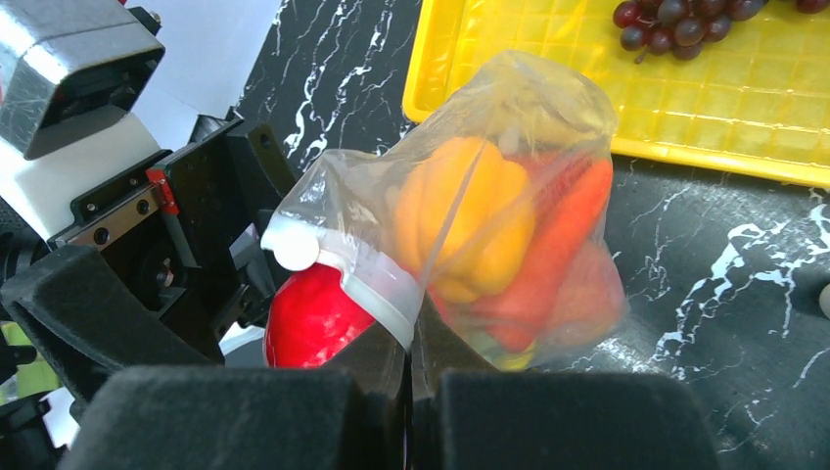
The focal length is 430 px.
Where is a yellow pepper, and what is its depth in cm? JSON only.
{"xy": [483, 250], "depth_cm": 16.6}
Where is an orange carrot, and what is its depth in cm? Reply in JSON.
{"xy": [517, 308], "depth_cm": 17.7}
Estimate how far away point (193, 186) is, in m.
0.176
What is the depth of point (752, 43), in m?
0.326
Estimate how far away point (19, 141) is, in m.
0.133
